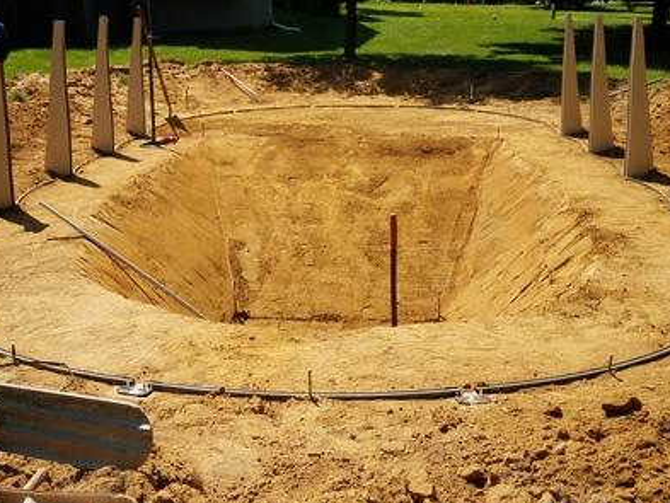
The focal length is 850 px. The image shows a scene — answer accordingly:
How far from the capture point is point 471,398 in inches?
210

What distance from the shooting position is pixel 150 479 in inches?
173

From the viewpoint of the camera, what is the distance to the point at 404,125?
14233 mm

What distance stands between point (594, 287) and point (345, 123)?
778 cm

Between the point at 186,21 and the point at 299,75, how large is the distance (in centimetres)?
834

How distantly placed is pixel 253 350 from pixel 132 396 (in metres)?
1.09

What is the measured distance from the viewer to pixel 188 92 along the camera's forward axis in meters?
16.4

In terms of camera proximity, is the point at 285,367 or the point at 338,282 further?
the point at 338,282

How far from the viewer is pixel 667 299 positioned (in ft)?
22.7

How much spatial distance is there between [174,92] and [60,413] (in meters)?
13.3

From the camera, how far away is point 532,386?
549 cm

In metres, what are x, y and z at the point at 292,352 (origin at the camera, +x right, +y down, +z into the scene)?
(-0.31, 0.73, 6.23)

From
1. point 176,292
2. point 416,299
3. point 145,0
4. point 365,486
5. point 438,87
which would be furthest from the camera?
point 145,0

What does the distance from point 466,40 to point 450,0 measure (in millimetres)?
44576

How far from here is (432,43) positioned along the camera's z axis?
75.3ft

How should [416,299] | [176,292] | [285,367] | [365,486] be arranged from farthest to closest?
1. [416,299]
2. [176,292]
3. [285,367]
4. [365,486]

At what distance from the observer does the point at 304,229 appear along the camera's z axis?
12167 millimetres

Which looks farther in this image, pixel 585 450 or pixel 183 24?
pixel 183 24

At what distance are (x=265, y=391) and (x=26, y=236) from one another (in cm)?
421

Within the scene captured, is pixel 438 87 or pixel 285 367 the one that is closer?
pixel 285 367

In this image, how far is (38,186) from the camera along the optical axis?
33.4 feet

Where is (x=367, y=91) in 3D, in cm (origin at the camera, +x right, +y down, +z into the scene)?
(66, -325, 1715)

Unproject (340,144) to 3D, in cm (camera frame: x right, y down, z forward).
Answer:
(8, -170, 1346)
